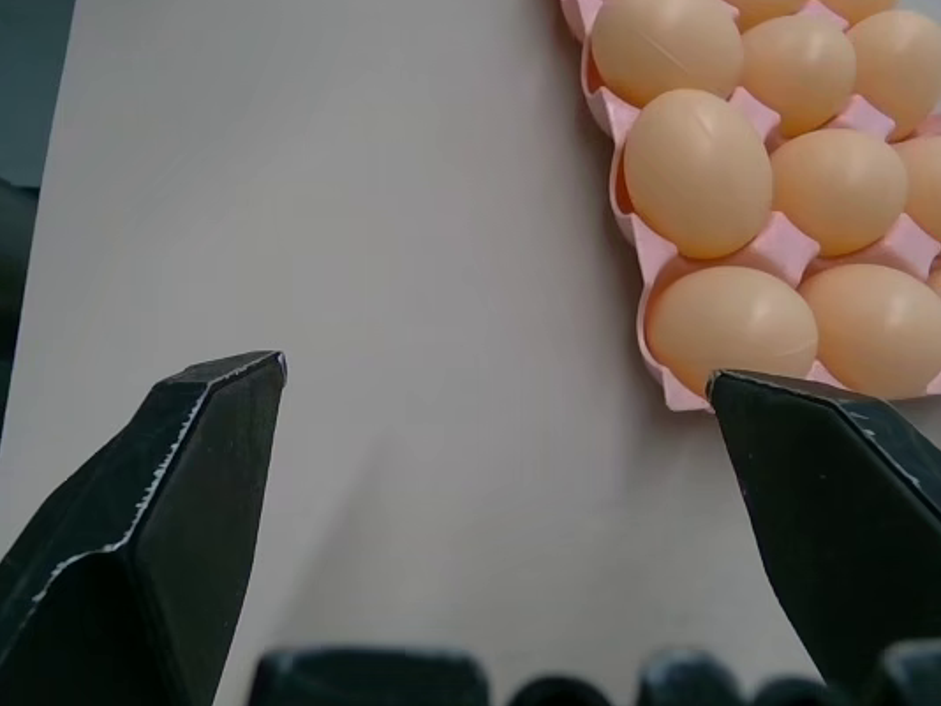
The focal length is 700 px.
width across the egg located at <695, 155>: 0.048 m
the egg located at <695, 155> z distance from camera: 0.192 m
